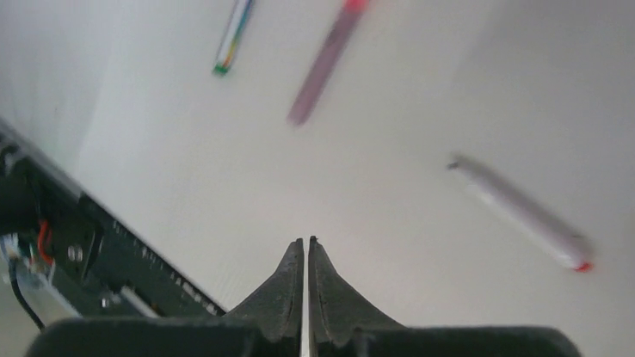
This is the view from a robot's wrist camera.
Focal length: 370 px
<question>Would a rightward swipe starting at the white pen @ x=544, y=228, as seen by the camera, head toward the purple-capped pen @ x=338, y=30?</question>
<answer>No.</answer>
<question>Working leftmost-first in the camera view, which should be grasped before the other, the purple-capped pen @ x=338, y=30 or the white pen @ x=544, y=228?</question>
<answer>The purple-capped pen.</answer>
